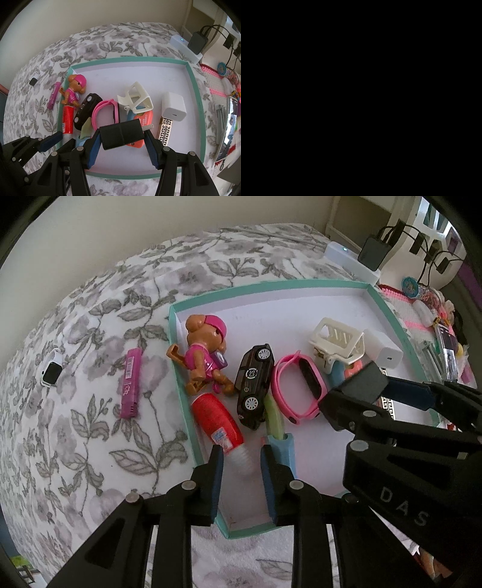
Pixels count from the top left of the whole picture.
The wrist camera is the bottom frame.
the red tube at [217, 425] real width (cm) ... 3
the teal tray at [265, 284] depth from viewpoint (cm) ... 18
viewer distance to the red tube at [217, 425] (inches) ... 6
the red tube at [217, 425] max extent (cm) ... 5
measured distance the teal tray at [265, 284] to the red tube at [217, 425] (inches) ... 6
